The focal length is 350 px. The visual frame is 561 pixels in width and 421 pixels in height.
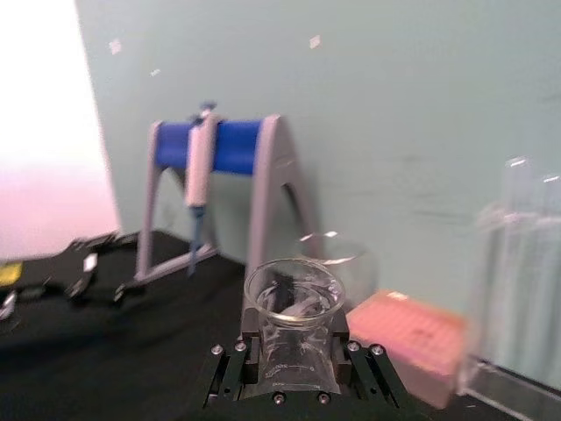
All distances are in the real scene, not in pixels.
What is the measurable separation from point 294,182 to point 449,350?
24.3 centimetres

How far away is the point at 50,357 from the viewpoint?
1.402 ft

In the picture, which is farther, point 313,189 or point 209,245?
point 209,245

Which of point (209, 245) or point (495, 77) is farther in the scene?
point (209, 245)

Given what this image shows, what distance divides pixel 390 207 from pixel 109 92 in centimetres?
82.8

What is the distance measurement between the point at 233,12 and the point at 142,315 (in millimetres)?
474

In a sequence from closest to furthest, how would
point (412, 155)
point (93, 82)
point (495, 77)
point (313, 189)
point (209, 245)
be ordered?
point (495, 77) → point (412, 155) → point (313, 189) → point (209, 245) → point (93, 82)

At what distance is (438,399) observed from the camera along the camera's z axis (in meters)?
0.32

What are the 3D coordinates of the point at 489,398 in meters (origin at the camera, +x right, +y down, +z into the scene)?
(0.204, 0.182, 0.330)

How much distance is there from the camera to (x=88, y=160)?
39.91 inches

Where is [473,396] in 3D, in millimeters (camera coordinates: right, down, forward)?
(191, 181, 334)

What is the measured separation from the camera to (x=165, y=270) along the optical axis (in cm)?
63.5

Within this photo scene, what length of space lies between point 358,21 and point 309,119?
0.13 meters

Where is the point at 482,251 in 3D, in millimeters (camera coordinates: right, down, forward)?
(209, 42, 352)

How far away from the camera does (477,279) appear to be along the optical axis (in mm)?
361

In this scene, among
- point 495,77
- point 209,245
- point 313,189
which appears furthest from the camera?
point 209,245

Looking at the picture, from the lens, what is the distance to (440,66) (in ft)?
1.11

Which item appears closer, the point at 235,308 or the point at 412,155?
the point at 412,155

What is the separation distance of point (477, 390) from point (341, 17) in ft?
1.40

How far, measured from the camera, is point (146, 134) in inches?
32.30

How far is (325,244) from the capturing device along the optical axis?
0.46m

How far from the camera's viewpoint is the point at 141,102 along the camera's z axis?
2.627ft

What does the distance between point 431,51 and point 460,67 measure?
34mm
